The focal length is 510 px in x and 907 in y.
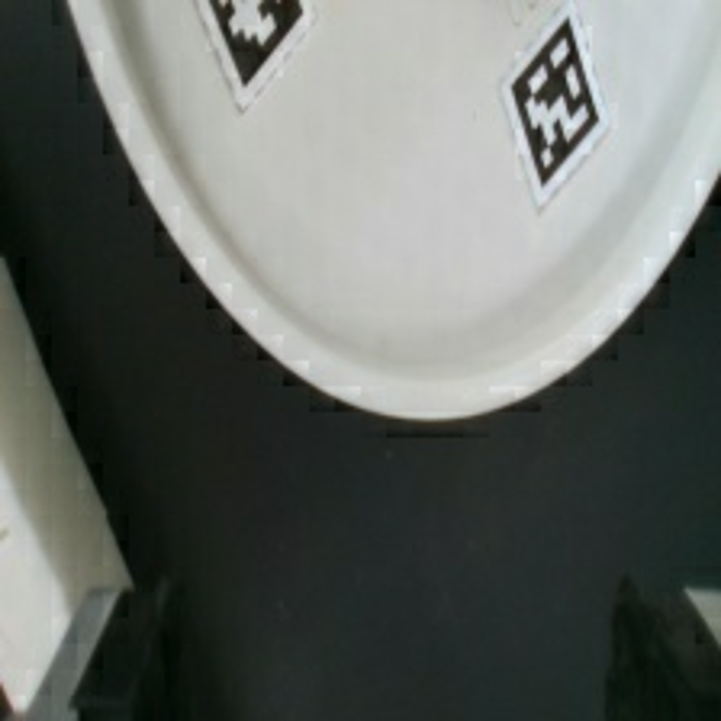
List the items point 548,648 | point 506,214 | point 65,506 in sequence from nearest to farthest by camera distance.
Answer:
point 65,506 < point 506,214 < point 548,648

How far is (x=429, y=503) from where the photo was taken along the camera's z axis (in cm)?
16.3

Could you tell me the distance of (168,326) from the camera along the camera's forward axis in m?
0.146

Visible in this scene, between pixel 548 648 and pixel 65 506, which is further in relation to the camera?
pixel 548 648

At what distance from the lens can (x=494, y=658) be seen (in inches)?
6.83

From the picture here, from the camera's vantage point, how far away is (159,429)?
149mm

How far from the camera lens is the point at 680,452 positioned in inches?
6.77

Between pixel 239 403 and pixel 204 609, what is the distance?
3.9 centimetres

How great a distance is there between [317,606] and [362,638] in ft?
0.054

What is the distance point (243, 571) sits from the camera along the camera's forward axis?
15.8 centimetres

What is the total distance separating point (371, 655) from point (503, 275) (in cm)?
8.1

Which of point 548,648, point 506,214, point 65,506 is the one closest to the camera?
point 65,506

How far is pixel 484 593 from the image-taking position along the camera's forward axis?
0.558 ft

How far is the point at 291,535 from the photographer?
159 millimetres

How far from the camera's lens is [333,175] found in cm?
14.3

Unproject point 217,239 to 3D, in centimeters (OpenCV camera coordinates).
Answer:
(-3.8, -1.7, 13.2)

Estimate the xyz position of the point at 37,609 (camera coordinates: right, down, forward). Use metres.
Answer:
(-0.079, 0.034, 0.122)

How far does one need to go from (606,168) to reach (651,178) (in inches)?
0.58

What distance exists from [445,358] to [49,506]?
108 millimetres

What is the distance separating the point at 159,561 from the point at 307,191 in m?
0.078

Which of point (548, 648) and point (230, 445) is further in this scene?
point (548, 648)

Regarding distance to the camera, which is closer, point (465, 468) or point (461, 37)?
point (461, 37)

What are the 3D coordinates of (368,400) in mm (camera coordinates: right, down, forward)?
(1, 7, 144)
